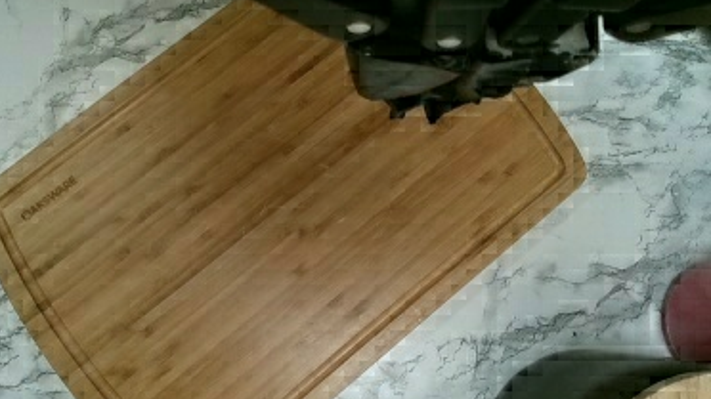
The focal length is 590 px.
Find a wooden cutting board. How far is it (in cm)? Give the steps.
Location: (264, 252)
Opposite edges: (163, 54), (386, 350)
Apparent size = sqrt((386 - 163)**2 + (350 - 54)**2) = 371 px
True size ~ 29.3 cm
Distance = focal length * true size / apparent size = 590 * 29.3 / 371 = 46.6 cm
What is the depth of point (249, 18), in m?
0.484
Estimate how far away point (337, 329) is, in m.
0.437
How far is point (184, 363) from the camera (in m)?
0.435
